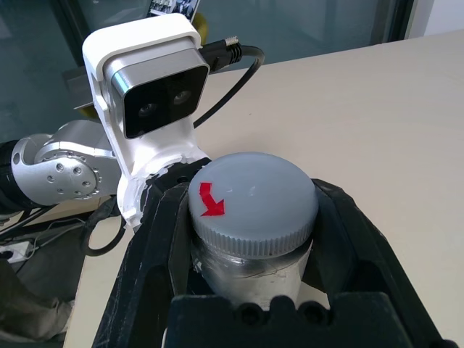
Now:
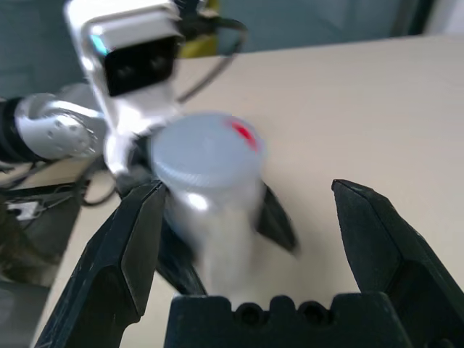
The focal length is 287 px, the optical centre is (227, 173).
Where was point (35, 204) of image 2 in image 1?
[27, 243]
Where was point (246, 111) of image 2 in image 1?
[247, 131]
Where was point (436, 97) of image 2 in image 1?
[436, 101]
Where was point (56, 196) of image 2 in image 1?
[50, 232]
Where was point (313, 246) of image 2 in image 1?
hidden
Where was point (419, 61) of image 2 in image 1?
[409, 66]
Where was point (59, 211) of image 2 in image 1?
[53, 248]
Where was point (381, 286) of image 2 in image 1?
on the gripper
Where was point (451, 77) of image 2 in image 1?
[445, 80]
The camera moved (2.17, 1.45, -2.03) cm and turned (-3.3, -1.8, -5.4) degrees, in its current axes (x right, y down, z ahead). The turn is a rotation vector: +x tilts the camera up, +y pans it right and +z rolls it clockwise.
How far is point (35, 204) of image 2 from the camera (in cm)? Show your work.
Same point in image 1: (27, 243)
Lens distortion: small
With the camera's turn undone = (27, 243) rotated by (3.3, 1.8, 5.4) degrees = (37, 206)
Disparity in x = 37 − 35 = 2 px, too small to triangulate
Depth by eye ≈ 135.6 cm
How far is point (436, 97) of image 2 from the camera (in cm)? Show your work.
Same point in image 1: (436, 101)
Lens distortion: small
With the camera's turn undone = (436, 101) rotated by (3.3, 1.8, 5.4) degrees = (460, 103)
Disparity in x = 460 − 436 = 24 px
Pixels from centre = 460 − 227 = 233 px
Depth = (focal length × move right − pixels from centre × move ahead) ÷ disparity = (287 × 2.17 − 233 × (-2.03)) ÷ 24 = (622.79 − (-472.99)) ÷ 24 = 1095.78 ÷ 24 = 45.7 cm
